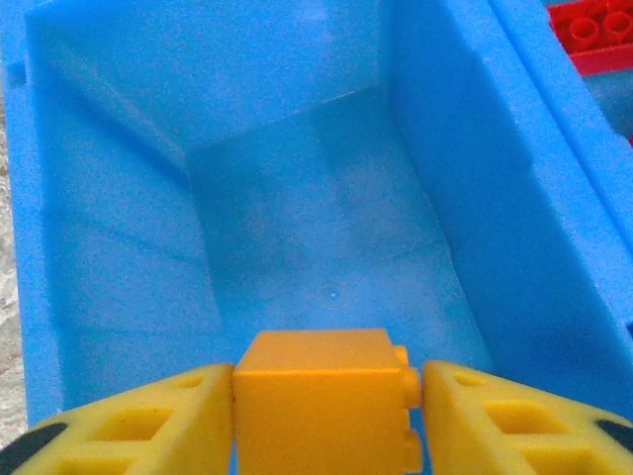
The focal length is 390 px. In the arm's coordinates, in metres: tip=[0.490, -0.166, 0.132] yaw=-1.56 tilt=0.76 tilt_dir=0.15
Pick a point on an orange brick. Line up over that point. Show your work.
Orange brick: at (321, 406)
Where the gripper would land: (326, 384)
Gap right in the image ≈ 0.000 m
Gap up in the image ≈ -0.004 m
Image right, in the arm's axes = (cos(yaw), sin(yaw)) = (cos(-1.56), sin(-1.56)) = (0.011, -1.000)
Image up, in the arm's axes = (-sin(yaw), cos(yaw)) = (1.000, 0.011)
Move = gap right · image right + gap up · image up = 0.000 · (0.011, -1.000) + (-0.004) · (1.000, 0.011) = (-0.004, 0.000) m
Target = tip + move = (0.490, -0.166) + (-0.004, 0.000) = (0.486, -0.166) m
Length of the move = √((-0.004)² + 0.000²) = 0.004 m
Lined up before the move (within 0.02 m)? 0.004 < 0.02, so yes
